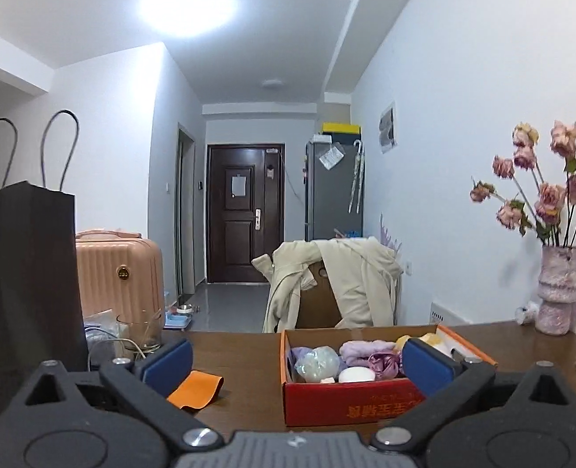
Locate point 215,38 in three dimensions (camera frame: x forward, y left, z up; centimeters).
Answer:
(270.2, 69.5, 187.6)

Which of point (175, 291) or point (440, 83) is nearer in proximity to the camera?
point (440, 83)

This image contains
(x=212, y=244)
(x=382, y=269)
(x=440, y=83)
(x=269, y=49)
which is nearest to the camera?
(x=382, y=269)

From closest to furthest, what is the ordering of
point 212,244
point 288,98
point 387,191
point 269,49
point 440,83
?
point 440,83 → point 387,191 → point 269,49 → point 288,98 → point 212,244

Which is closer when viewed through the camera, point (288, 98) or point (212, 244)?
point (288, 98)

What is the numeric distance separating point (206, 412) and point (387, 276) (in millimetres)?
1001

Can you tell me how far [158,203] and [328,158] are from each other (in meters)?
1.714

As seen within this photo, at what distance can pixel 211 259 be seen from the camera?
4.974 metres

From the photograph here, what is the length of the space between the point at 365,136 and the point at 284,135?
2011 millimetres

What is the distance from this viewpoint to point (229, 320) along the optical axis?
10.483 feet

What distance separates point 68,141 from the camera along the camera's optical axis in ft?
8.642

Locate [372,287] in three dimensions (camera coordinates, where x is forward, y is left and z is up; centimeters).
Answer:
(126.4, -33.6, -21.1)

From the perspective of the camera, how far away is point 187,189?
4.208 metres

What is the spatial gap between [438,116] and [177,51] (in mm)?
2641

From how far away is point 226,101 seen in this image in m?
4.523

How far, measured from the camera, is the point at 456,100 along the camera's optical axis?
1.344 meters

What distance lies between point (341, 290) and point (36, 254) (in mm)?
1135

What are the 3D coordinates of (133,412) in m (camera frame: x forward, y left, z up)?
(0.066, 0.038, -0.043)

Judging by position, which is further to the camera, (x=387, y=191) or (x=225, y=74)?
(x=225, y=74)

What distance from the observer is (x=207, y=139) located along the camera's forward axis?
191.09 inches

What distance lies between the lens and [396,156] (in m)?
2.261

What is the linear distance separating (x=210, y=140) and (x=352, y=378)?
4868 mm

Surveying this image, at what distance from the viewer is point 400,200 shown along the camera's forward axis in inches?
87.18
